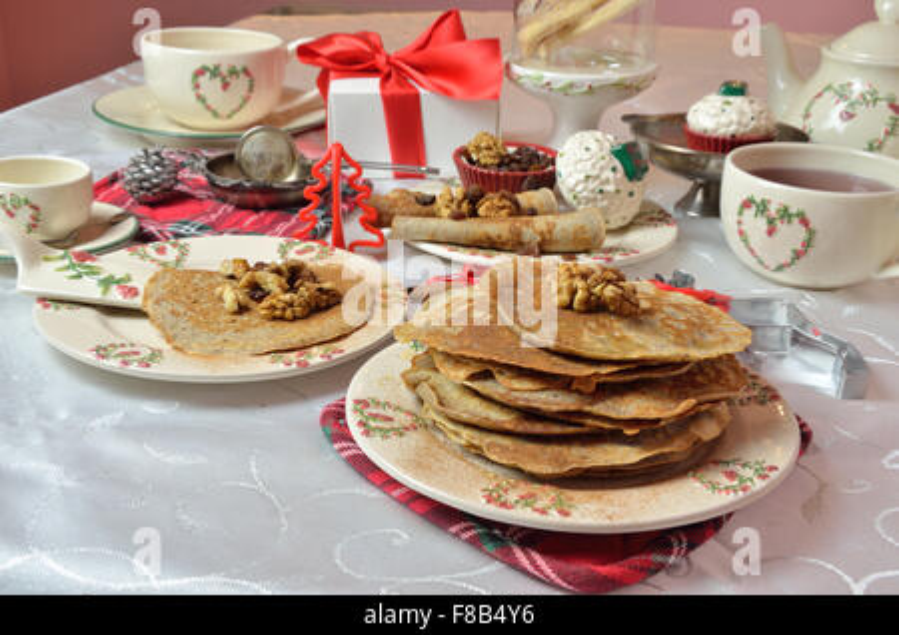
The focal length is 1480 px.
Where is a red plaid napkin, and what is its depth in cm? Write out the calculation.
Location: (536, 544)
Opposite edges: (324, 432), (684, 556)
Span in the image = sqrt((684 - 324)^2 + (556 - 432)^2) = 381 px
Actual span ≈ 16.1 cm
Depth = focal length * actual span / span in the image = 1480 * 16.1 / 381 = 62.5 cm
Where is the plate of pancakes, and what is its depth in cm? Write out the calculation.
Location: (574, 406)
Opposite edges: (350, 386), (798, 430)
Span in the image = sqrt((798 - 350)^2 + (430 - 386)^2) = 450 px
Actual span ≈ 20.1 cm
Depth = focal length * actual span / span in the image = 1480 * 20.1 / 450 = 66.1 cm
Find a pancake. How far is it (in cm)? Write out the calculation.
Location: (584, 448)
Opposite edges: (452, 440), (724, 428)
Span in the image = sqrt((724 - 452)^2 + (440 - 428)^2) = 272 px
Actual span ≈ 11.9 cm
Depth = focal length * actual span / span in the image = 1480 * 11.9 / 272 = 64.8 cm
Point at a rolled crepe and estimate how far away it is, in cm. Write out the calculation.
Location: (512, 232)
Opposite edges: (392, 230), (604, 232)
Span in the image = sqrt((604 - 392)^2 + (232 - 230)^2) = 212 px
Actual span ≈ 13.4 cm
Depth = focal length * actual span / span in the image = 1480 * 13.4 / 212 = 93.5 cm
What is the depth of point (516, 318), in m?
0.686
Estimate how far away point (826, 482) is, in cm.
69.1
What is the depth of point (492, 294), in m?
0.715
